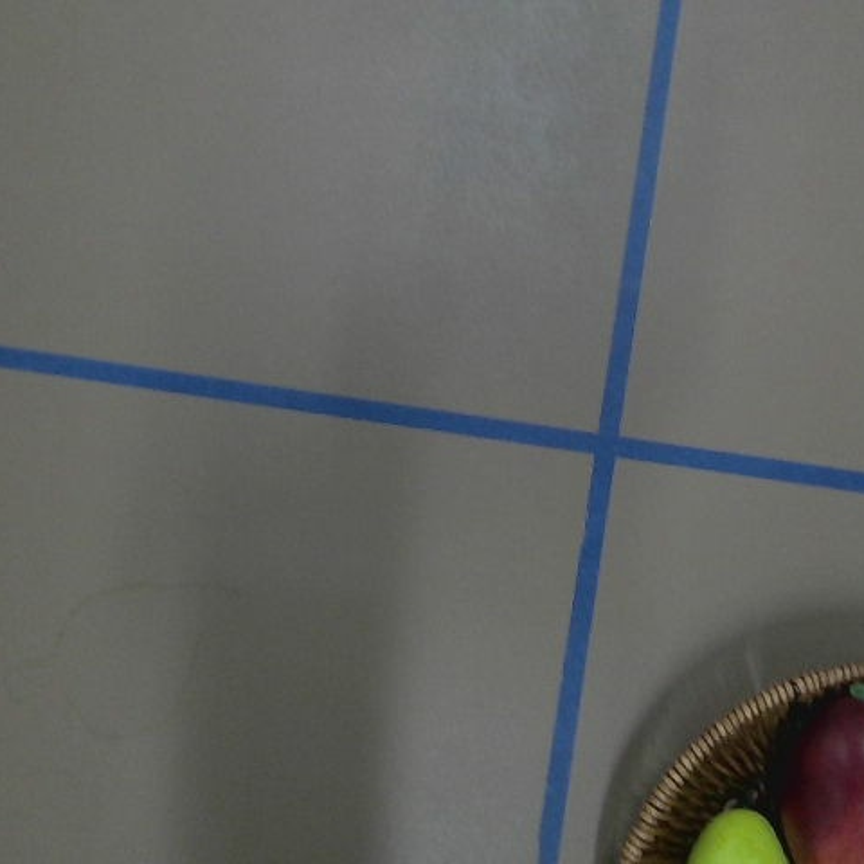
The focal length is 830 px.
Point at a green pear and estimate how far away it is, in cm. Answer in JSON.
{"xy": [738, 837], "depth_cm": 33.5}
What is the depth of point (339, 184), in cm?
39.6
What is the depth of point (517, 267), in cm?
39.5
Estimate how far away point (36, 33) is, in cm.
39.8
